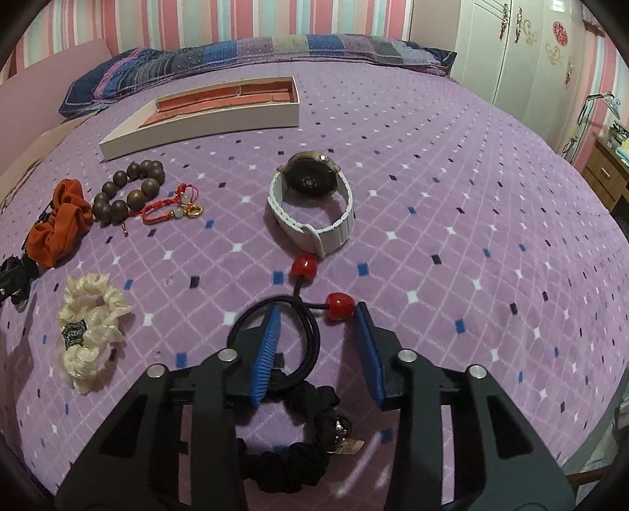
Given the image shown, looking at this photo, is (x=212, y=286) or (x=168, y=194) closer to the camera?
(x=212, y=286)

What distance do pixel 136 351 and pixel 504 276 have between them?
0.835 feet

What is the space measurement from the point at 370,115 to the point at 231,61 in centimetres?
88.4

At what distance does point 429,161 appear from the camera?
251 mm

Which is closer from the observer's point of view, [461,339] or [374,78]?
[461,339]

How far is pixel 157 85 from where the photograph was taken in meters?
0.758

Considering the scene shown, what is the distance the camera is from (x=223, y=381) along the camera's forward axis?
6.5cm

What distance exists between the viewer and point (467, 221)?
0.181 metres

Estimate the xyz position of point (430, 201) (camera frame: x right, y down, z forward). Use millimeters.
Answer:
(104, -43, 197)

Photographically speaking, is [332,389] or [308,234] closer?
[332,389]

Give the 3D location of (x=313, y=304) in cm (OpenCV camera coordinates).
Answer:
(0.0, 2.9, 12.6)

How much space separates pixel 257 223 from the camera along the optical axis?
0.171 metres

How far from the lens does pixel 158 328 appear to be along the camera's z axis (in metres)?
0.116

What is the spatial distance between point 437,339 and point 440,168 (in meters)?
0.206

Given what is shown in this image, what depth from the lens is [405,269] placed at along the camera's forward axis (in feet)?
0.485

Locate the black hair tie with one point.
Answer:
[311, 337]

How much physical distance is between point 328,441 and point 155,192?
23.6 cm

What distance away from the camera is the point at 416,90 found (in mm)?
533
